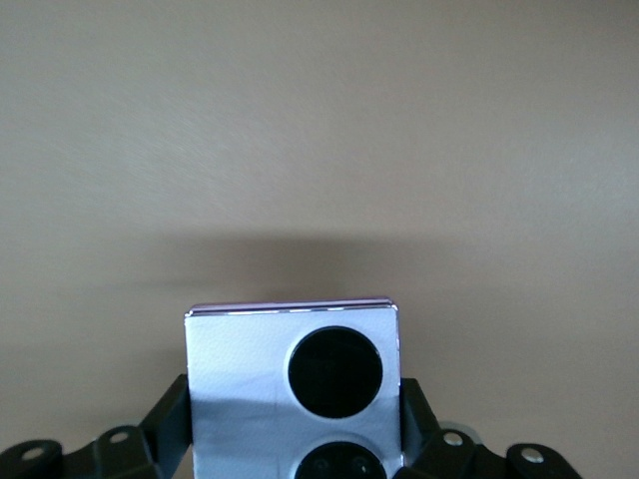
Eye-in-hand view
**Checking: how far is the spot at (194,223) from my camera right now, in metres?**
0.22 metres

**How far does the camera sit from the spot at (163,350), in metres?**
0.22 metres

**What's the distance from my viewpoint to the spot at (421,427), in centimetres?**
12 centimetres

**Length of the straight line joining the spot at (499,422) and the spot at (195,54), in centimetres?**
30 centimetres

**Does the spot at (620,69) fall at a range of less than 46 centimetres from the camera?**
yes

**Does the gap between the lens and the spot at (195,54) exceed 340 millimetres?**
no

